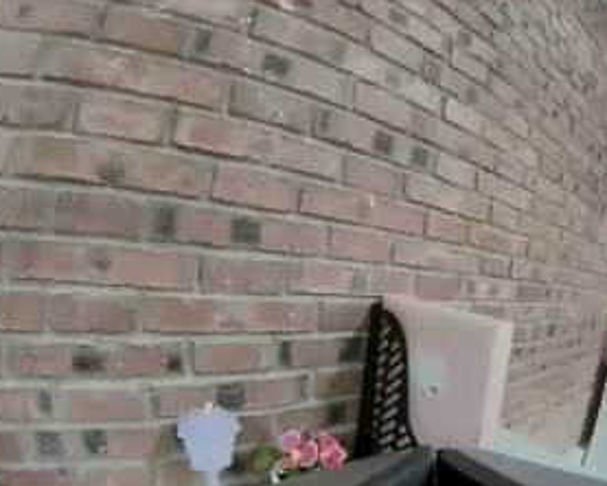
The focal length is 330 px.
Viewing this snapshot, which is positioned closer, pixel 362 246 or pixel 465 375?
pixel 465 375

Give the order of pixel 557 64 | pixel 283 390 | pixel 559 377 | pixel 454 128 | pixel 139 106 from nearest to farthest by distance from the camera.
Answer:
pixel 139 106
pixel 283 390
pixel 454 128
pixel 557 64
pixel 559 377

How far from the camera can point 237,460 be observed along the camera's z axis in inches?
18.50

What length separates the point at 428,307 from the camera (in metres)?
0.449

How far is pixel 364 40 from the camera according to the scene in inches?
20.41

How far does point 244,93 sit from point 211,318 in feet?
0.999

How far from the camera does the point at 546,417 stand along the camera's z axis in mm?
820

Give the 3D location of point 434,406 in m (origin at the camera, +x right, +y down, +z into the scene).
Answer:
(0.171, 0.228, 0.398)

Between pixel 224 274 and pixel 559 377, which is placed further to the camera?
pixel 559 377

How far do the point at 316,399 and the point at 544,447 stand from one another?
3.304ft

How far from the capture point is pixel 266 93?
472 millimetres

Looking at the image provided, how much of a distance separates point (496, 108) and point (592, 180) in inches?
22.87

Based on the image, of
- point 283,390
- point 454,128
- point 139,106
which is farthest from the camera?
point 454,128

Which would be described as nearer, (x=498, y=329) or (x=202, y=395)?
(x=498, y=329)

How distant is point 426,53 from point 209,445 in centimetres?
71.2

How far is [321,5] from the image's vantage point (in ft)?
1.600

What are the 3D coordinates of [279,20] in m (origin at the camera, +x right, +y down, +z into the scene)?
(-0.053, -0.324, 0.469)

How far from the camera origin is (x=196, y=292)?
45.4 cm

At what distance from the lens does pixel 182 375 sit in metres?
0.447

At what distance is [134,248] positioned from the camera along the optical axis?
0.426m

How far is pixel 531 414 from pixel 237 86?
113.0cm

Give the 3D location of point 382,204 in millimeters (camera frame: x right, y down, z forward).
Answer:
(128, -66, 548)

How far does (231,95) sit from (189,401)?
16.34 inches
